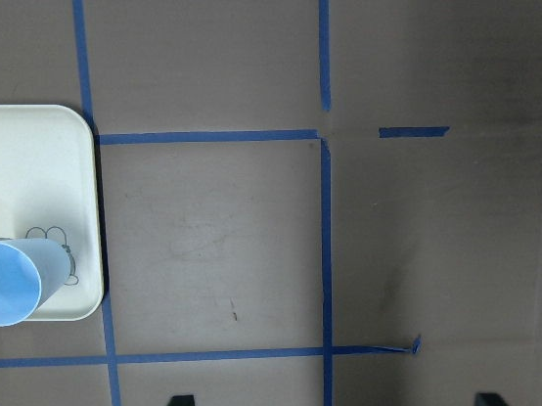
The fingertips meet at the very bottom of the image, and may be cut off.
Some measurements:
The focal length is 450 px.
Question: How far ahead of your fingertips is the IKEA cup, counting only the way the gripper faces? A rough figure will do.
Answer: Around 29 centimeters forward.

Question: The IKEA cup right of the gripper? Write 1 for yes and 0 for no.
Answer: 0

